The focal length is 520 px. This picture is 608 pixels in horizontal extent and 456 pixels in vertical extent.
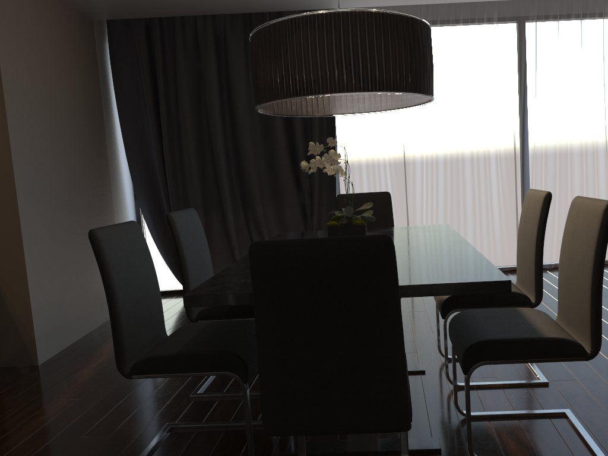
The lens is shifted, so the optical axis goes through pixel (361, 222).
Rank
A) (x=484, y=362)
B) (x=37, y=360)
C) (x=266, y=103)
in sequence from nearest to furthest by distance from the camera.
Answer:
(x=484, y=362) → (x=266, y=103) → (x=37, y=360)

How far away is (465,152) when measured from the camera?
513 cm

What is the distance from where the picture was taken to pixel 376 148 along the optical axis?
5.09 m

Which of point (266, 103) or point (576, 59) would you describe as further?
point (576, 59)

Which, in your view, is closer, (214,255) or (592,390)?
(592,390)

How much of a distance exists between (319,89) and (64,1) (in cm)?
306

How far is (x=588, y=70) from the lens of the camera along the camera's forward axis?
511 cm

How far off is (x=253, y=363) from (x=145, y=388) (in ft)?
3.94

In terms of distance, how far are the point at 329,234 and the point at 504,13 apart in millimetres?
3877

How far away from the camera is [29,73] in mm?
3443

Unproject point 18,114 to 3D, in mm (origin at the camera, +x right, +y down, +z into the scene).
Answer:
(-2159, -679, 3286)

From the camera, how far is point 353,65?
1954 mm

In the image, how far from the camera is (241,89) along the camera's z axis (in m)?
4.73

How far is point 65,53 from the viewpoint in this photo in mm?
3919

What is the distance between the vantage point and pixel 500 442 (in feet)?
6.91

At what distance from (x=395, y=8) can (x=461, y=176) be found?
1.72 meters

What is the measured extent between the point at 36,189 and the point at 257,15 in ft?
7.88

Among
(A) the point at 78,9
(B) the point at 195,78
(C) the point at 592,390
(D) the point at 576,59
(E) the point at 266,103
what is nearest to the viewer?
(E) the point at 266,103

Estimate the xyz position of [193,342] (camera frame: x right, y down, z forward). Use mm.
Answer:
(-663, 470, 2056)

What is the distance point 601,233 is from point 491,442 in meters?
0.95

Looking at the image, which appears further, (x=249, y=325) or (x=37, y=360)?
(x=37, y=360)

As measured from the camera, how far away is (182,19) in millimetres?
4670

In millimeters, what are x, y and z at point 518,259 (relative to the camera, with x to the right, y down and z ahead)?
(866, 200, 2878)
